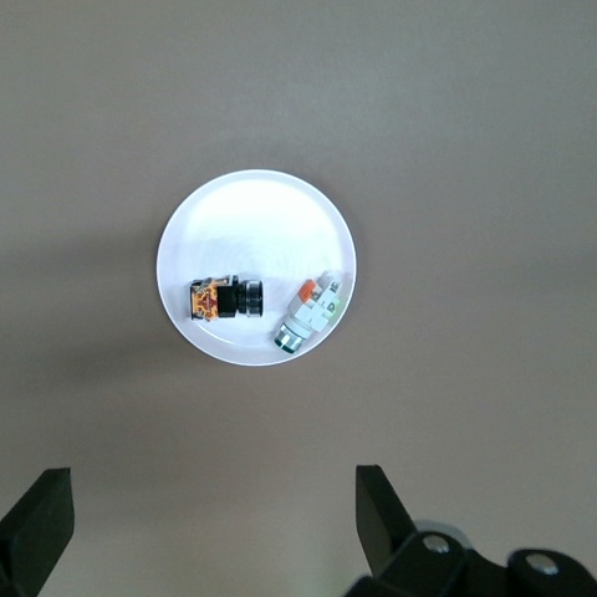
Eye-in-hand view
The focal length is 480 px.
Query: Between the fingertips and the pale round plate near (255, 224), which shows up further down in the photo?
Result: In the photo, the fingertips appear further down.
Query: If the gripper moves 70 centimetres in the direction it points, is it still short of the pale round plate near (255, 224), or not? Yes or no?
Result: No.
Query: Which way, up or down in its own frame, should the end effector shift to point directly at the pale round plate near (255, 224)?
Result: It's up in the gripper's frame.
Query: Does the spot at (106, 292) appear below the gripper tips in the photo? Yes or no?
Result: No.
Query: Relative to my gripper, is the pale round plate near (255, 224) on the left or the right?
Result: Right, no doubt.
